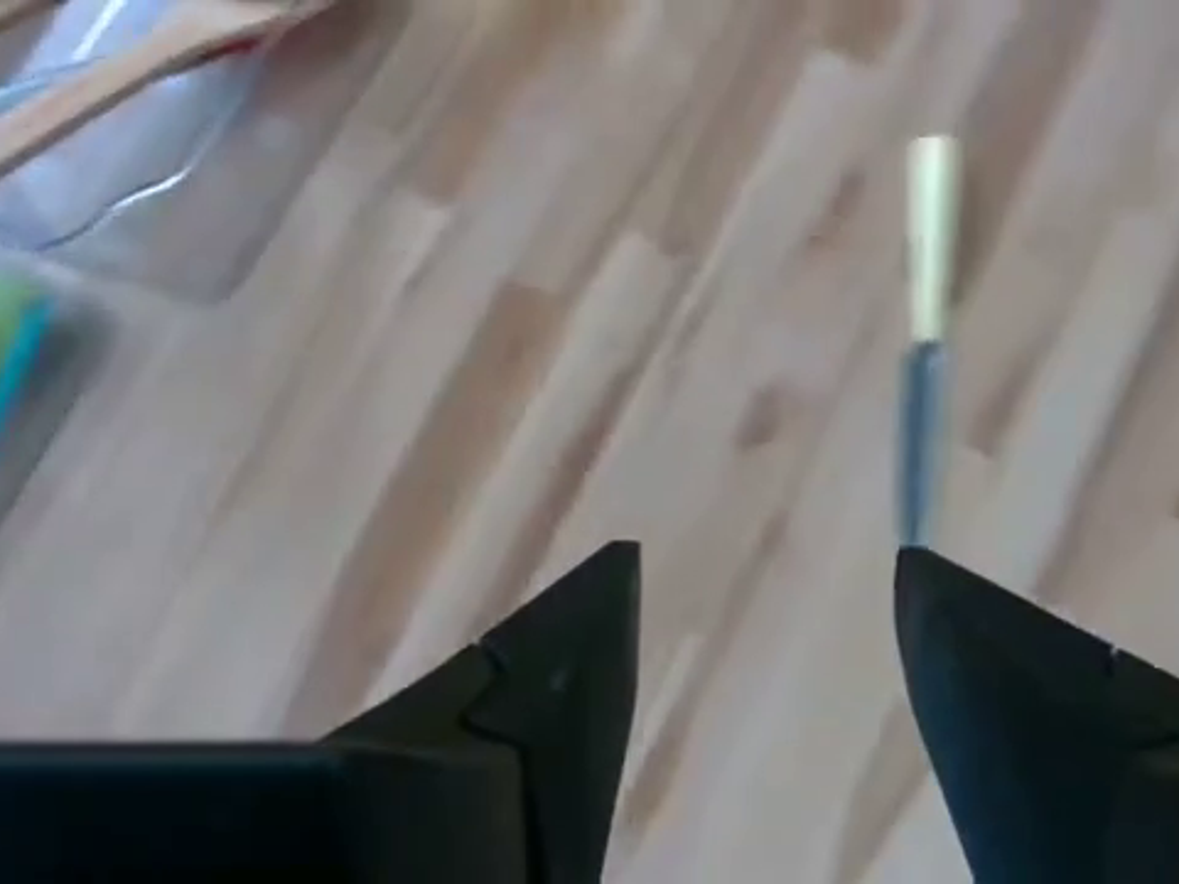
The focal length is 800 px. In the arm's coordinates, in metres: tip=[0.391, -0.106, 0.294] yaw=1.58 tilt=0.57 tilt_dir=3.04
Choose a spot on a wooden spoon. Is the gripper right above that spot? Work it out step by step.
Wooden spoon: at (97, 87)
Where the gripper would land: (672, 614)
Offset right in the image ≈ -0.263 m
Offset up in the image ≈ 0.229 m
Image right, in the arm's axes = (cos(yaw), sin(yaw)) = (cos(1.58), sin(1.58)) = (-0.009, 1.000)
Image up, in the arm's axes = (-sin(yaw), cos(yaw)) = (-1.000, -0.009)
Move = offset right · image right + offset up · image up = -0.263 · (-0.009, 1.000) + 0.229 · (-1.000, -0.009) = (-0.227, -0.265) m
Target = tip + move = (0.391, -0.106) + (-0.227, -0.265) = (0.164, -0.371) m
Length of the move = √((-0.227)² + (-0.265)²) = 0.349 m
Lined up (within 0.02 m)? 0.349 ≥ 0.02, so no
